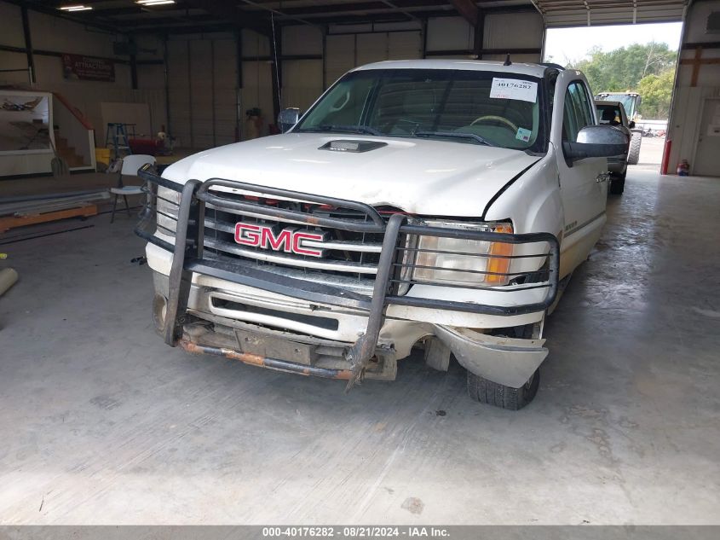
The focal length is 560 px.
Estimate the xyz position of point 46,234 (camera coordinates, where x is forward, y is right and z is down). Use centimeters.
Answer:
(696, -389, -44)

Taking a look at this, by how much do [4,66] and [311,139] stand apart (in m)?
19.5

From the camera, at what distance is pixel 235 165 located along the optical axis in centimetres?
280

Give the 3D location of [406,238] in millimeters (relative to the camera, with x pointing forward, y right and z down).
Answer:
(2398, 197, -135)

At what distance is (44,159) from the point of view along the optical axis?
13.1 m

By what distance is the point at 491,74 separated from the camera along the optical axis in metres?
3.70

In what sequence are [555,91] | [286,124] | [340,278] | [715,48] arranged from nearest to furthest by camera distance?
[340,278], [555,91], [286,124], [715,48]

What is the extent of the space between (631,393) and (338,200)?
2.14 metres

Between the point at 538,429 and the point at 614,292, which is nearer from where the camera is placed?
the point at 538,429

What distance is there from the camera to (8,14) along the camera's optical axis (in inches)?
714

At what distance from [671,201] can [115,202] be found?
10202mm

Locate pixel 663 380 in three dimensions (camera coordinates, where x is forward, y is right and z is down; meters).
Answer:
(3.44, 1.86, 0.68)

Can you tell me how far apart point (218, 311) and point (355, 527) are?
1195 millimetres

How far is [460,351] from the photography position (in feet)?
8.21

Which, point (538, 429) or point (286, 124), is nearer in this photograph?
point (538, 429)

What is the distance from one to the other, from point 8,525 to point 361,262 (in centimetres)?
170

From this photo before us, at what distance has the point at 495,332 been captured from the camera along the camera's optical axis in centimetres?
272

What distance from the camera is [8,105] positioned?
41.8 ft

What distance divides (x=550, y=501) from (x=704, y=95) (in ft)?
58.3

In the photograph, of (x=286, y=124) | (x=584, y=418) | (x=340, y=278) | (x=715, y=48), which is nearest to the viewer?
(x=340, y=278)

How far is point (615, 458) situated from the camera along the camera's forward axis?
8.61 feet

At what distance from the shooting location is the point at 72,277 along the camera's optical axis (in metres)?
5.19

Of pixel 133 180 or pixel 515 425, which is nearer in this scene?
pixel 515 425
